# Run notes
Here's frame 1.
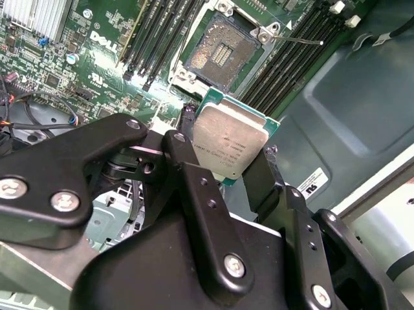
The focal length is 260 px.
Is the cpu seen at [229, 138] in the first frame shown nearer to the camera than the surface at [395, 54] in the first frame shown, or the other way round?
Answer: the cpu seen at [229, 138] in the first frame shown
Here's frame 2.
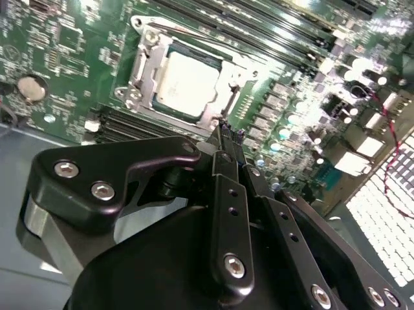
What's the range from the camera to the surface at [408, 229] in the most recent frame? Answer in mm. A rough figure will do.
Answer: 165 millimeters, roughly.
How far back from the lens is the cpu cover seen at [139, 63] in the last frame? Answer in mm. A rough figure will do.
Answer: 192 millimeters or so.
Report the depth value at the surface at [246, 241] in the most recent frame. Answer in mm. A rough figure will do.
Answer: I'd estimate 74 millimeters.
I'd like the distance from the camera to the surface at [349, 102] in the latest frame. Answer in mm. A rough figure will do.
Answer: That's 209 millimeters.
